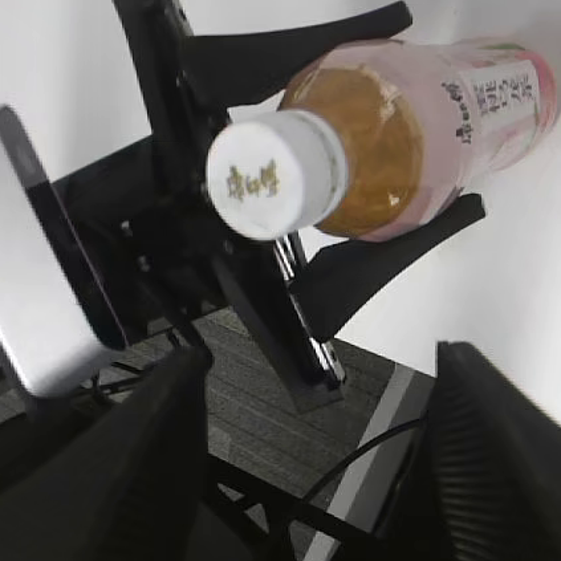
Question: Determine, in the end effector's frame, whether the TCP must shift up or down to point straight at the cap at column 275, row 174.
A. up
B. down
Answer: A. up

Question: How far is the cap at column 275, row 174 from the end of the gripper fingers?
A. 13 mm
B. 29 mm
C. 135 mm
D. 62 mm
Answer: D. 62 mm

